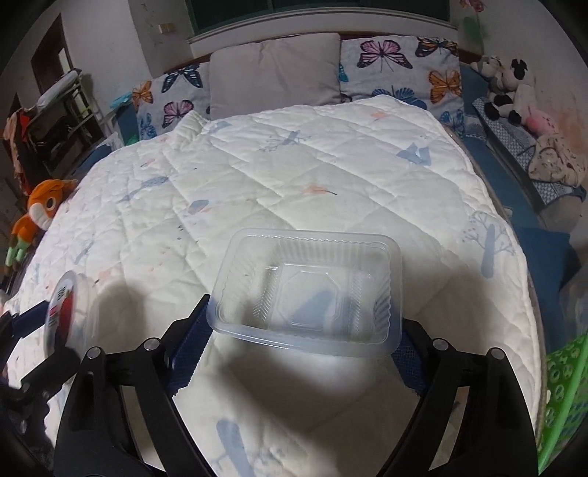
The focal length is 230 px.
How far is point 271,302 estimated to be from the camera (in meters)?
0.133

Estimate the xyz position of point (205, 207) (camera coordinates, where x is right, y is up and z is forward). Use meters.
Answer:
(-0.084, 0.027, 0.198)

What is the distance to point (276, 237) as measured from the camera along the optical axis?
4.97 inches

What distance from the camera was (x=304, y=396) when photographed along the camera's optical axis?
0.097 metres

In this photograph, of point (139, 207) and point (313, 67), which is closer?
point (139, 207)

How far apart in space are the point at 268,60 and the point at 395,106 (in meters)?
0.708

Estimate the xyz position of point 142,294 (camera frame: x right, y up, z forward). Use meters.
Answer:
(-0.124, -0.047, 0.148)

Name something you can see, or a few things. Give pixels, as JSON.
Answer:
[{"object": "clear plastic tray", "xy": [307, 289]}]

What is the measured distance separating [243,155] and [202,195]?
72 mm

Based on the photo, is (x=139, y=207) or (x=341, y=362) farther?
(x=139, y=207)

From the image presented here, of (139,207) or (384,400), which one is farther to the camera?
(139,207)

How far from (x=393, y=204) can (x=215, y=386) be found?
0.179m

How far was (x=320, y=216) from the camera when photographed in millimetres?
170

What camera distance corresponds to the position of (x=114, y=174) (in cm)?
31.5

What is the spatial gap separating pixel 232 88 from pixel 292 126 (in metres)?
0.746

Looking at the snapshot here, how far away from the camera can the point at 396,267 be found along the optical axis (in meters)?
0.101

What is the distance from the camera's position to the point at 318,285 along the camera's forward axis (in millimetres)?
135

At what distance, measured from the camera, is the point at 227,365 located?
11.2 cm
